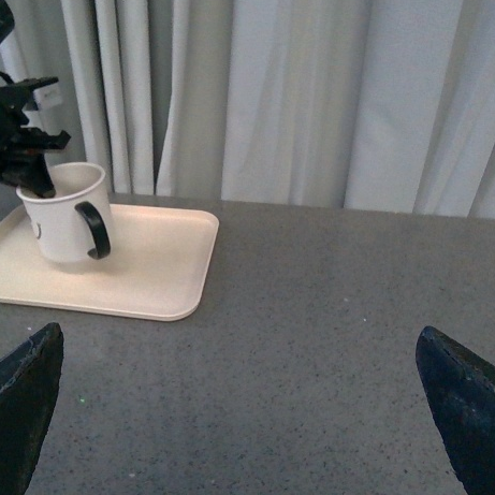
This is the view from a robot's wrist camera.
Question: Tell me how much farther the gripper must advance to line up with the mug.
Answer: About 0.337 m.

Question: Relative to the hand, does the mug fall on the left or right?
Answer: Left.

